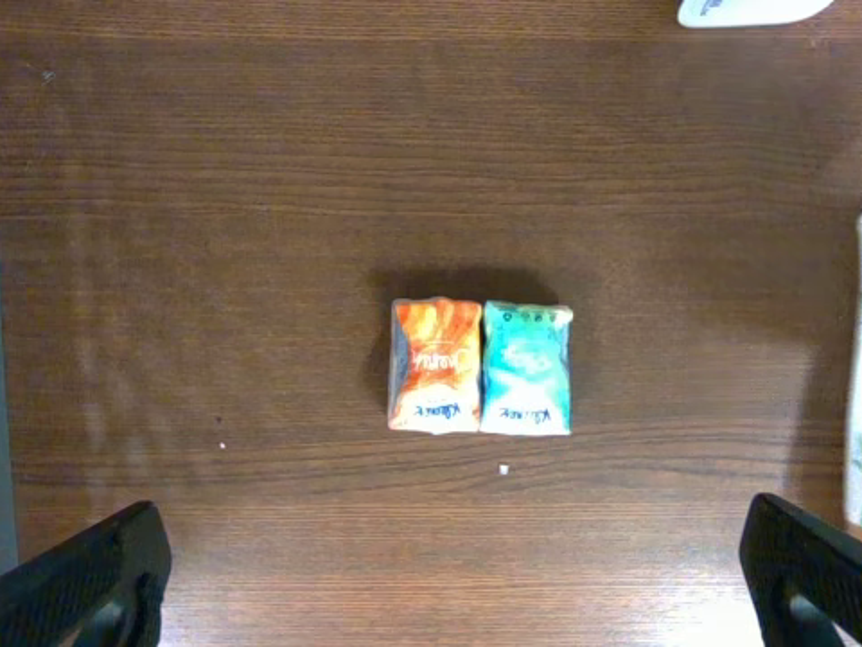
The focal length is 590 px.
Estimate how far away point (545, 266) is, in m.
0.357
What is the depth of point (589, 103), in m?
0.353
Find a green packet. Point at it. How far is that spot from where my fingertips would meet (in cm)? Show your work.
Where the fingertips would meet: at (454, 531), depth ~ 9.5 cm
Green packet: at (527, 329), depth ~ 32.5 cm
Ahead = object depth - fingertip depth = 32.5 - 9.5 = 23.0 cm
Right of the fingertips ~ 3.8 cm
Down from the fingertips ~ -3.1 cm
Distance = sqrt(ahead**2 + right**2 + down**2) = sqrt(23.0**2 + 3.8**2 + (-3.1)**2) = 23.5 cm
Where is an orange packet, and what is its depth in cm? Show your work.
Location: (435, 335)
Edge pixels: (434, 432), (436, 299)
Apparent span = sqrt((436 - 434)**2 + (432 - 299)**2) = 133 px
Physical span ~ 7.6 cm
Distance = focal length * physical span / apparent span = 590 * 7.6 / 133 = 33.7 cm
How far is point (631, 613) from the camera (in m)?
0.370
